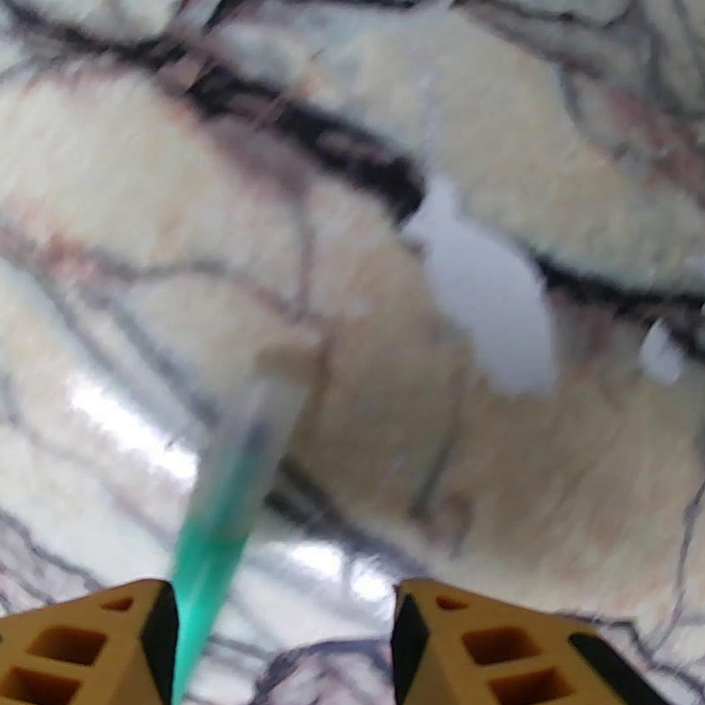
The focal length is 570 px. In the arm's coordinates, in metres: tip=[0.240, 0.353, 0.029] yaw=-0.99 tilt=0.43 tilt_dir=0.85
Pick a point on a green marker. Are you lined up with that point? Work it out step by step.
Green marker: at (237, 467)
Going straight down, the gripper lands at: (313, 494)
Gap right in the picture ≈ -0.015 m
Gap up in the picture ≈ 0.010 m
Picture right, in the arm's axes = (cos(yaw), sin(yaw)) = (cos(-0.99), sin(-0.99)) = (0.549, -0.836)
Picture up, in the arm's axes = (-sin(yaw), cos(yaw)) = (0.836, 0.549)
Move = gap right * picture right + gap up * picture up = -0.015 * (0.549, -0.836) + 0.010 * (0.836, 0.549) = (0.000, 0.018) m
Goal = tip + move = (0.240, 0.353) + (0.000, 0.018) = (0.240, 0.371) m
Distance to move = sqrt(0.000^2 + 0.018^2) = 0.018 m
Lined up (within 0.02 m)? 0.018 < 0.02, so yes
